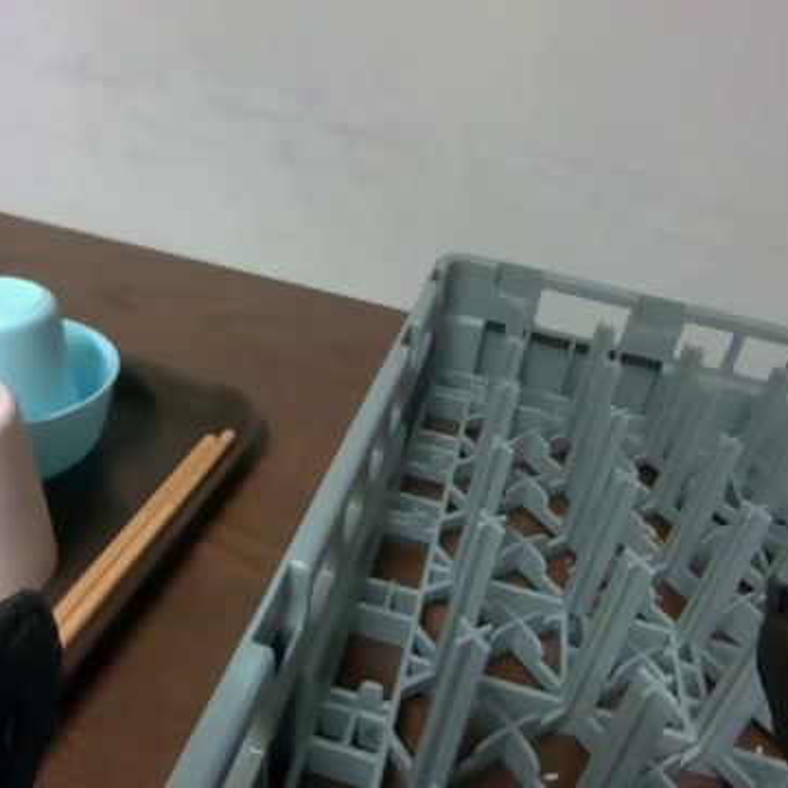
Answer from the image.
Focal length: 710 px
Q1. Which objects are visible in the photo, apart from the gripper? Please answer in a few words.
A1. Dish rack, tray, chopsticks, bowl, cups, table

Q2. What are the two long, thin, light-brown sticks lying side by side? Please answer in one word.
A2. Chopsticks

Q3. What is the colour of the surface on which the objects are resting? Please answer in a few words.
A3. Dark brown

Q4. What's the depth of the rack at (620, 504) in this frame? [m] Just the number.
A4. 0.32

